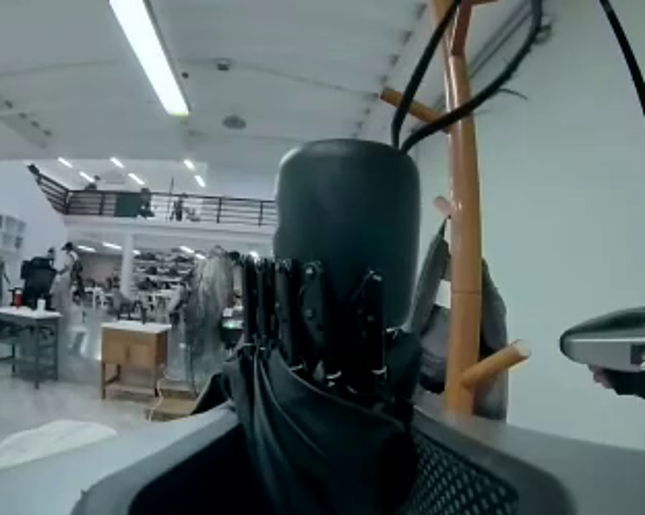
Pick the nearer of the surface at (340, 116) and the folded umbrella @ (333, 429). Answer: The folded umbrella @ (333, 429)
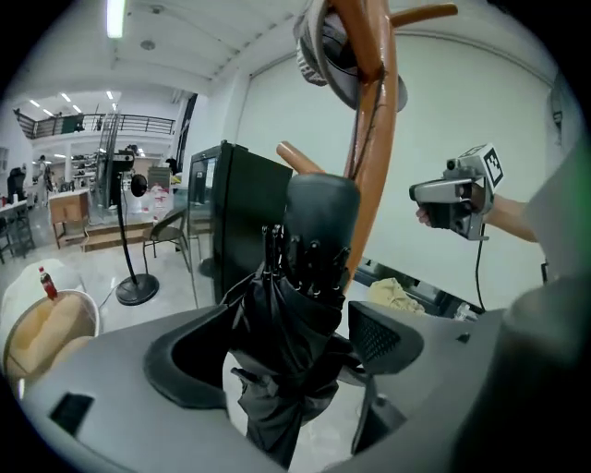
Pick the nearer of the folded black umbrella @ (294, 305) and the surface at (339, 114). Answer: The folded black umbrella @ (294, 305)
